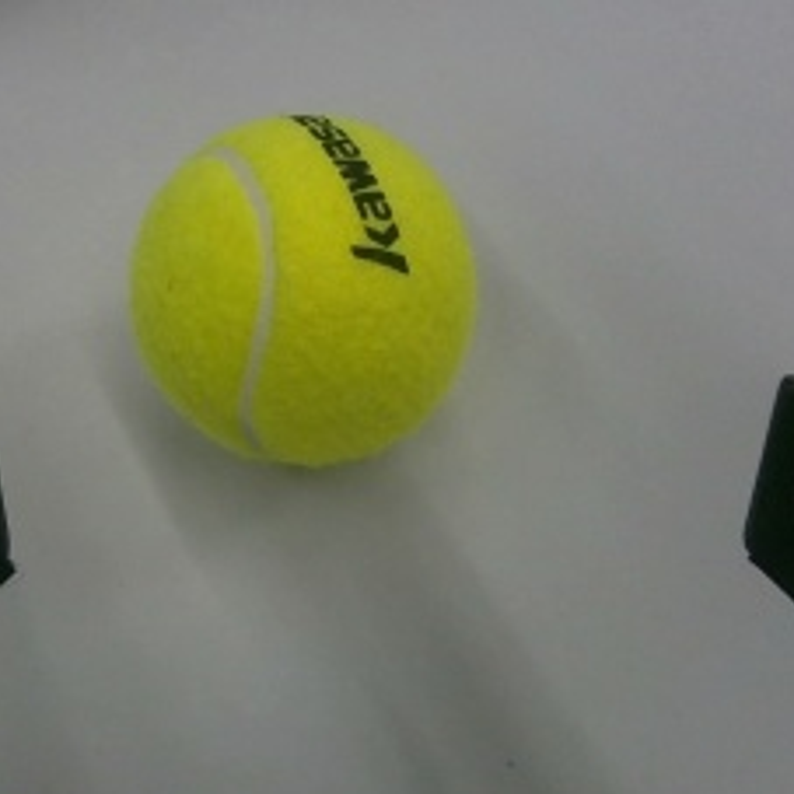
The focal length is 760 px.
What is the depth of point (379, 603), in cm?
15.8
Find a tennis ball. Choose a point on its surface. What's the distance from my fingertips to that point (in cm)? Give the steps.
Where the fingertips would meet: pixel (380, 478), depth ≈ 11.2 cm
Tennis ball: pixel (302, 274), depth ≈ 12.0 cm
Forward = object depth − fingertip depth = 12.0 − 11.2 = 0.8 cm
Right of the fingertips ≈ -1.2 cm
Down from the fingertips ≈ -3.1 cm
Straight-line distance = √(forward² + right² + down²) = √(0.8² + (-1.2)² + (-3.1)²) = 3.4 cm
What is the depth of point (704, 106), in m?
0.22
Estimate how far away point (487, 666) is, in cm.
15.3
